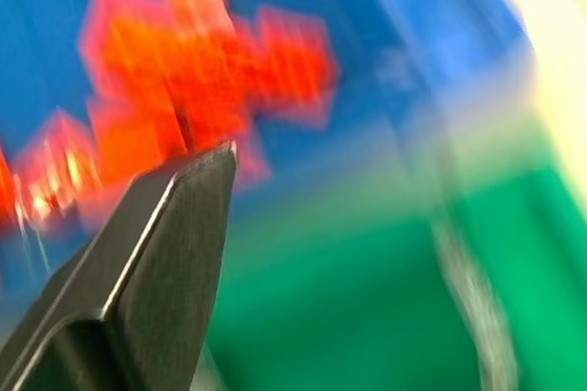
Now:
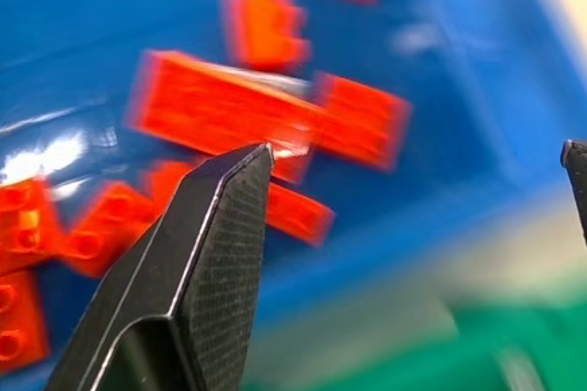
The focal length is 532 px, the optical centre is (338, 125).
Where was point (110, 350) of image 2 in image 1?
on the gripper
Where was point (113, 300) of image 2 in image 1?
on the gripper
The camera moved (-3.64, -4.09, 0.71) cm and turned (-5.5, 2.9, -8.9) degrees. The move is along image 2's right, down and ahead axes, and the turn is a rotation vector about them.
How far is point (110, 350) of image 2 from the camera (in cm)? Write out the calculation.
Same point in image 1: it moves with the camera, so can't triangulate
Depth by eye ~ 5.5 cm
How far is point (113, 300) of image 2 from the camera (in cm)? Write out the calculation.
Same point in image 1: it moves with the camera, so can't triangulate
Depth by eye ~ 6.1 cm
